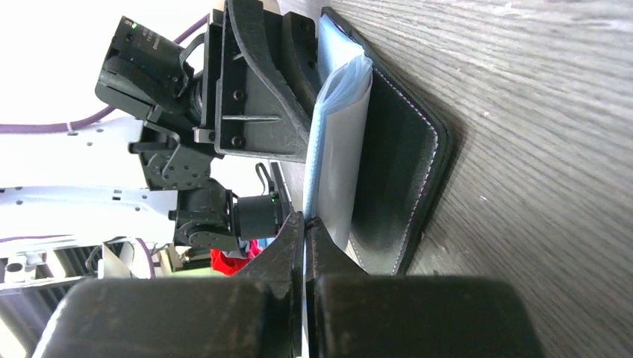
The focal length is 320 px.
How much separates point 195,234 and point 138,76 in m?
0.205

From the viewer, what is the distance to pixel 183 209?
0.389 metres

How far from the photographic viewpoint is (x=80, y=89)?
57.4 cm

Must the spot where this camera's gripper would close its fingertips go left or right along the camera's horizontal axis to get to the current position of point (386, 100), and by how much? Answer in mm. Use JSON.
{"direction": "right", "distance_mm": 34}

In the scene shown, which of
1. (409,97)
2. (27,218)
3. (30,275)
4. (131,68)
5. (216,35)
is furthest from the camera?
(30,275)

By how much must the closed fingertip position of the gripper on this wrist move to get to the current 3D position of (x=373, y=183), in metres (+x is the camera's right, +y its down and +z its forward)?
(0.032, -0.018, 0.006)

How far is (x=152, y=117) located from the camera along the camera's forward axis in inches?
10.91

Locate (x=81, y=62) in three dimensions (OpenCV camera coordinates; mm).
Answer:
(-400, -210, 553)

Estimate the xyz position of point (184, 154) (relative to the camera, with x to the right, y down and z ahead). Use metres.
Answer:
(-0.119, -0.026, 0.299)

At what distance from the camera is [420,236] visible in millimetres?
124

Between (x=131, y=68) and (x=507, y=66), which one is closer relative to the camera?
(x=507, y=66)

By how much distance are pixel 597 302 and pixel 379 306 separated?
0.059m

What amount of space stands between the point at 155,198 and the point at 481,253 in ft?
1.203

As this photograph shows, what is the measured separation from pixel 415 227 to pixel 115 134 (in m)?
0.291

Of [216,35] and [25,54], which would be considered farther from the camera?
[25,54]

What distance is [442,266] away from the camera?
0.367ft

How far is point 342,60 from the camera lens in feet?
0.572

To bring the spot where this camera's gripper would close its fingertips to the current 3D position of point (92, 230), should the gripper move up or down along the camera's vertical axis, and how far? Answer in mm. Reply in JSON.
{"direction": "down", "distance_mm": 37}

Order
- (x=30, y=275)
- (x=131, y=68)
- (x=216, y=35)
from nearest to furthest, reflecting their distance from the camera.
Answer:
(x=216, y=35), (x=131, y=68), (x=30, y=275)

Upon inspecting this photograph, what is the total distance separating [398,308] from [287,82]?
0.622 feet

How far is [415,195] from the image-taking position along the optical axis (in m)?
0.117

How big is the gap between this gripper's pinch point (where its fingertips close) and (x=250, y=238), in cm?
30.0

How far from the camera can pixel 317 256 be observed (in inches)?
3.65

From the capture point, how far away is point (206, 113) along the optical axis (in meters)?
0.212

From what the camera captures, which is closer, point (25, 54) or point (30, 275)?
point (25, 54)

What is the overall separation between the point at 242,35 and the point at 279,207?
0.276 meters

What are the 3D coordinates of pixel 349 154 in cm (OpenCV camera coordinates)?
(1.6, -1.2, 13.7)
